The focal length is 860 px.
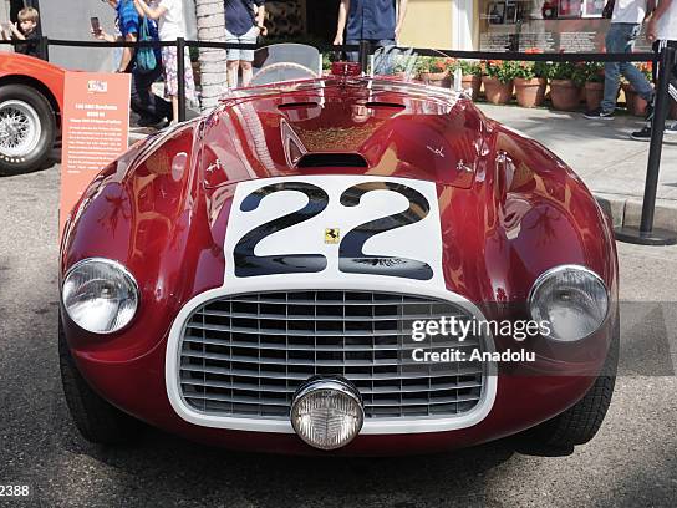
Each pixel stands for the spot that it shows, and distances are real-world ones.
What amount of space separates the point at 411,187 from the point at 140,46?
5.78 metres

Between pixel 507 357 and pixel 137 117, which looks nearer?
pixel 507 357

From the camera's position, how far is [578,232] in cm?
266

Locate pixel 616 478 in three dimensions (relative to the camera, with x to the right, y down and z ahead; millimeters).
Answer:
(878, 709, 2725)

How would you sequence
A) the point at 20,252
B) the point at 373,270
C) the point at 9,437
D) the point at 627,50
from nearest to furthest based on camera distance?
the point at 373,270, the point at 9,437, the point at 20,252, the point at 627,50

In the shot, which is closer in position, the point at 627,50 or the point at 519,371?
the point at 519,371

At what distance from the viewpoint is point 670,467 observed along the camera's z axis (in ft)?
9.15

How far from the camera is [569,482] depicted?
2710mm

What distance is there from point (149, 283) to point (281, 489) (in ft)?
2.51

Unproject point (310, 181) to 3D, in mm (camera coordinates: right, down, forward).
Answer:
(-90, -233, 2753)

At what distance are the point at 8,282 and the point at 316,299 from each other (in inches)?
113

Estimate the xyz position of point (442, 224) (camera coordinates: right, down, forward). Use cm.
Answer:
(31, -9, 256)

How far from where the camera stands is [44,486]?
8.73ft

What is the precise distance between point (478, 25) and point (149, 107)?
524 cm

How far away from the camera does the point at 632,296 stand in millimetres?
4502

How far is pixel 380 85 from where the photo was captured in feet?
12.9

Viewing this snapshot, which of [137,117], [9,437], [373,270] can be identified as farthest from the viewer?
[137,117]

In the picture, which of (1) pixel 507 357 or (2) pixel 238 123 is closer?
(1) pixel 507 357

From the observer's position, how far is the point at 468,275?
7.99ft

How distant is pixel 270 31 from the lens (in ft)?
53.6

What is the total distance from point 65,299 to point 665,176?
5444mm

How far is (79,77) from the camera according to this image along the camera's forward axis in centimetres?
515

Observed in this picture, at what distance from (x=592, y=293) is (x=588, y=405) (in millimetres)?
448
